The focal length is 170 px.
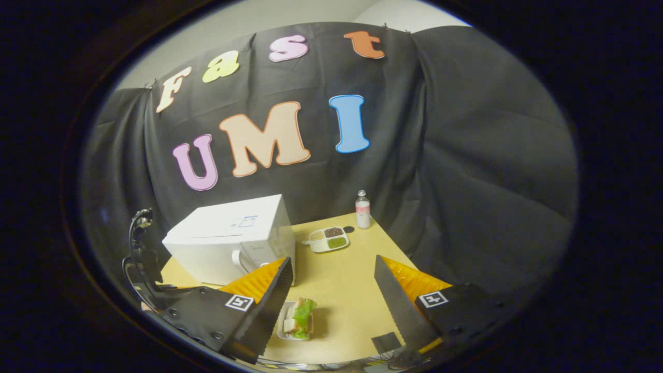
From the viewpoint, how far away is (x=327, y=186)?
728 millimetres

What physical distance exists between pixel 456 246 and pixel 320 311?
0.711m

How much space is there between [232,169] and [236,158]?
0.203 ft

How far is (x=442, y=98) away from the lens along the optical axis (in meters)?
0.519

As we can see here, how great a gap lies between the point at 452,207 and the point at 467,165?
0.791 ft

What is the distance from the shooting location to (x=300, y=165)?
0.673 m

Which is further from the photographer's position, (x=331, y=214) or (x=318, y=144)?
(x=331, y=214)

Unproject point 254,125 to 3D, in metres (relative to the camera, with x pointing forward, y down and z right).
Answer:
(0.572, -0.304, -0.317)

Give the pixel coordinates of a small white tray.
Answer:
(283, 328)

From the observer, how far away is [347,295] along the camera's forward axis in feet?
1.232

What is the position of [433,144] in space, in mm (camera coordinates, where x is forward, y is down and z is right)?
(661, -255, 491)

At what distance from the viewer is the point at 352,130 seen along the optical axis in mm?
657

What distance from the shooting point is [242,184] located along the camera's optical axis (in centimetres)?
65.7

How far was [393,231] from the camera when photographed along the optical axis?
34.48 inches

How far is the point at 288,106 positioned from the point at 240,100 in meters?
0.224

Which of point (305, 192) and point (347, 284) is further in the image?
point (305, 192)

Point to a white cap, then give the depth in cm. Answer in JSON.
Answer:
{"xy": [362, 194], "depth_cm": 61.8}

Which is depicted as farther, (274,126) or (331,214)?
(331,214)

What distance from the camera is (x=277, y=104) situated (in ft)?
1.845
